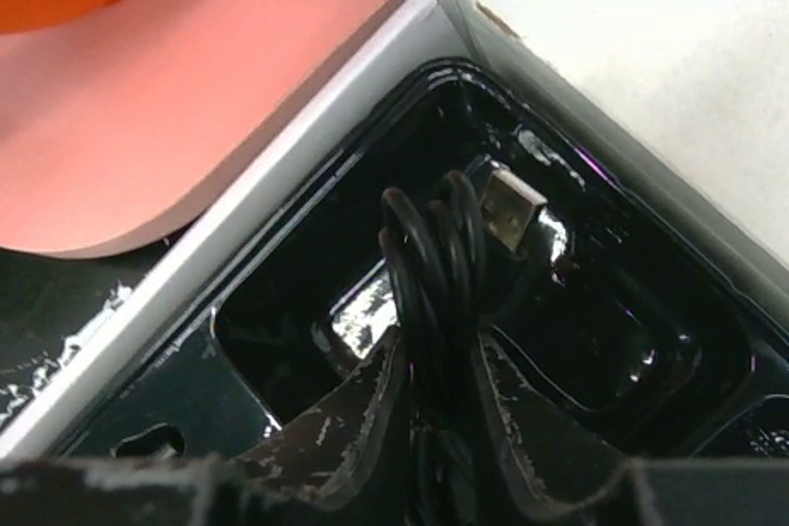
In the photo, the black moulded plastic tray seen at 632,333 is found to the right of the gripper.
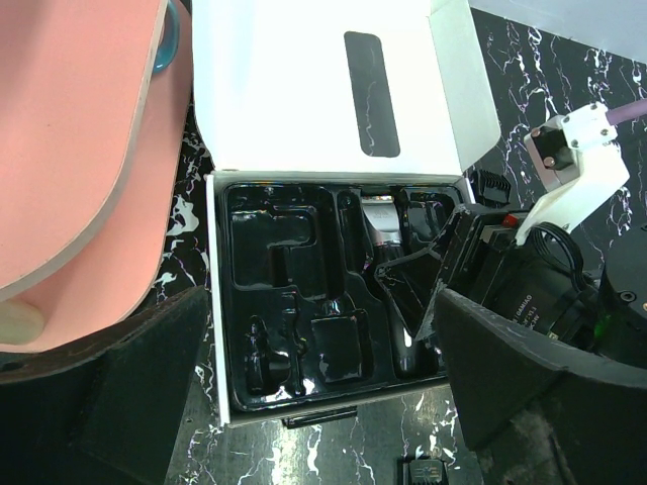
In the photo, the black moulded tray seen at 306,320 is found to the left of the gripper.
